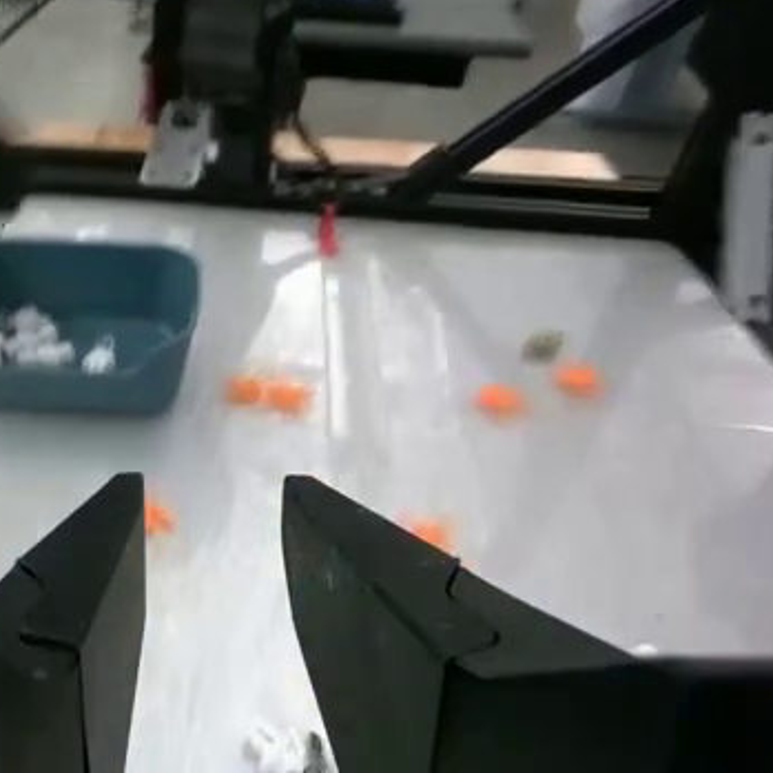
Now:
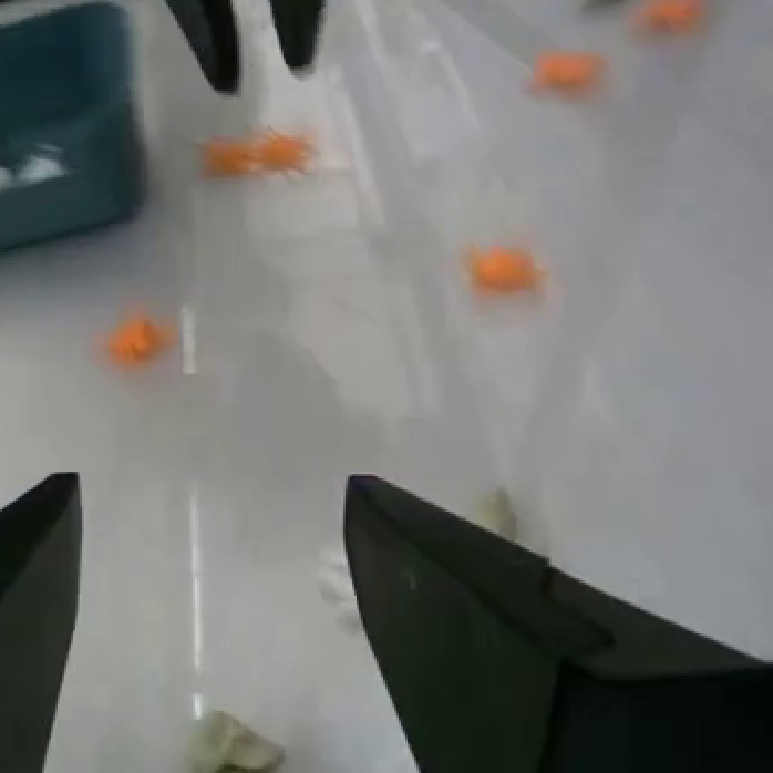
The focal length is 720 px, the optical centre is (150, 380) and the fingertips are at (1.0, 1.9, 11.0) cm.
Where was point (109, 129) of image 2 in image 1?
[170, 354]
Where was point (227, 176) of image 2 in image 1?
[241, 403]
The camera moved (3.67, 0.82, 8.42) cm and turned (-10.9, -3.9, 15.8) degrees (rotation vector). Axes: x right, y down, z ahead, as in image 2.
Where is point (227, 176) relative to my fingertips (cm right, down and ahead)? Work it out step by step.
In image 1: (241, 403)
Lens distortion: small
With the camera's turn undone = (241, 403) rotated by (10.9, 3.9, -15.8) degrees = (276, 233)
Parallax in y = 233 - 176 = 57 px
Pixels from centre = 233 - 380 = -147 px
Depth = (focal length * move down - pixels from centre * move ahead) / parallax = (720 * 0.82 - (-147) * 8.42) / 57 = (590.4 - (-1237.74)) / 57 = 1828.14 / 57 = 32.1 cm
Right of the camera = (x - centre x) * depth / focal length = (227 - 150) * 32.1 / 720 = 3.4 cm
Down from the camera = (y - centre y) * depth / focal length = (176 - 380) * 32.1 / 720 = -9.1 cm
From the fingertips = (right, down, depth) - fingertips = (3.4, -9.1, 32.1) - (1.0, 1.9, 11.0) = (2.4, -11.0, 21.1) cm
Between the fingers? no
